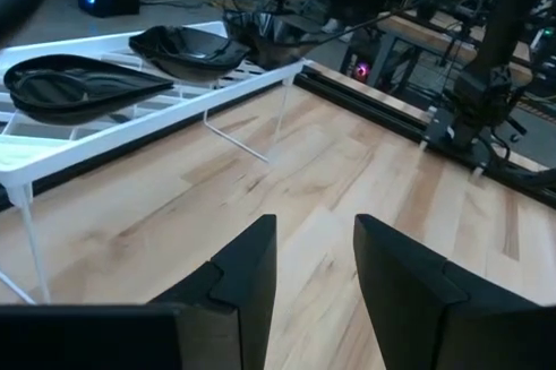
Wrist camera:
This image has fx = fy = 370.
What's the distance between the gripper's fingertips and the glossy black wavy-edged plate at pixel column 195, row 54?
The glossy black wavy-edged plate at pixel column 195, row 54 is 28.0 centimeters away.
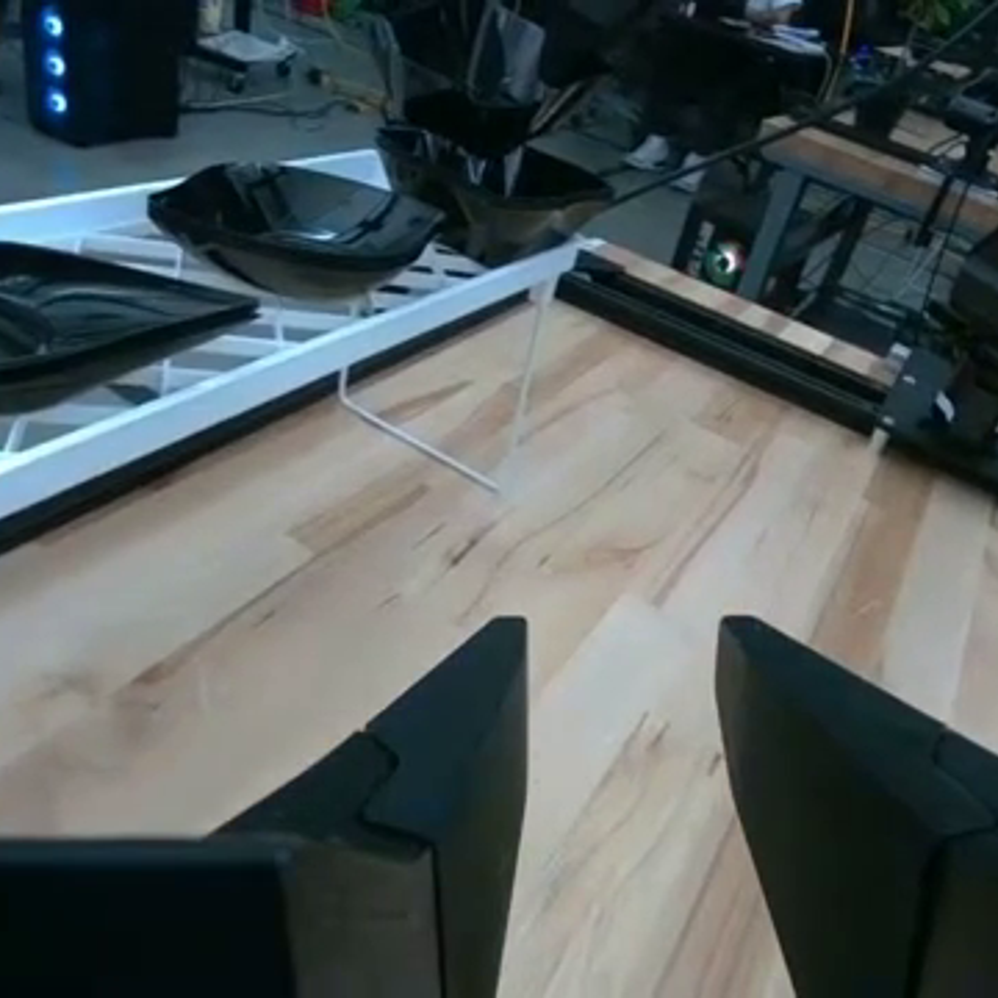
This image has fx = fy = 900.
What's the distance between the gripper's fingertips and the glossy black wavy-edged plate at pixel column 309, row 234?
The glossy black wavy-edged plate at pixel column 309, row 234 is 28.2 centimeters away.
